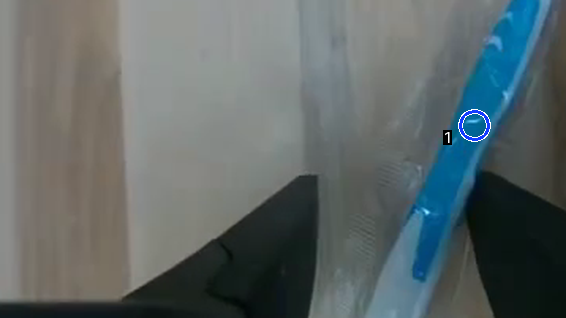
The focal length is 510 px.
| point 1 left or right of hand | right |
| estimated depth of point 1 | 9.9 centimeters |
